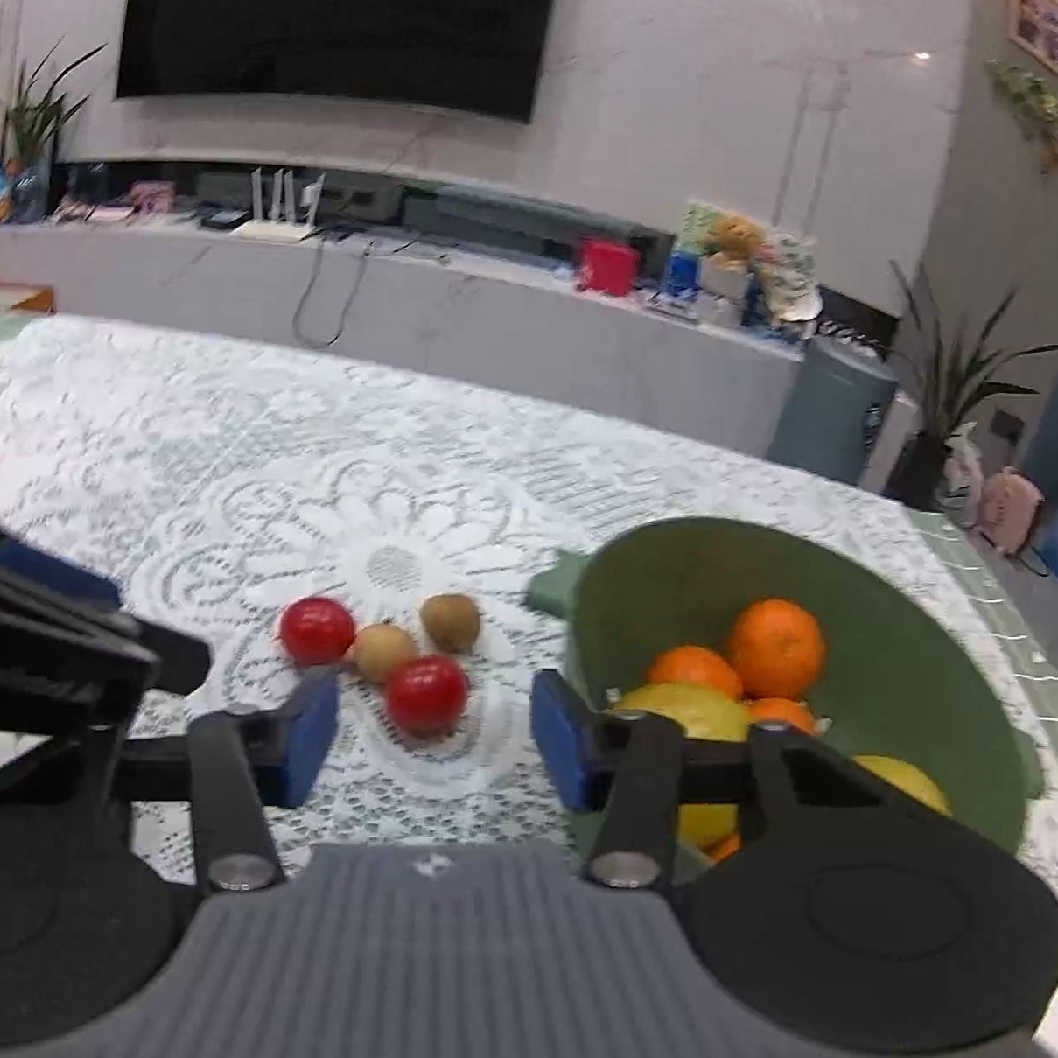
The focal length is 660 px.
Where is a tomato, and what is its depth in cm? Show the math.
Pixel: (315, 631)
Opposite edges: (279, 635), (354, 626)
Size in the image = sqrt((354 - 279)^2 + (635 - 626)^2) = 76 px
Real size ≈ 3.2 cm
Depth = focal length * real size / size in the image = 660 * 3.2 / 76 = 27.8 cm
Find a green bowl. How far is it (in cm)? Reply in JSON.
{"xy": [899, 690], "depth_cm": 23.4}
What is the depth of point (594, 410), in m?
1.588
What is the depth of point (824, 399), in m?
1.258
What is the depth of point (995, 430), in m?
1.580
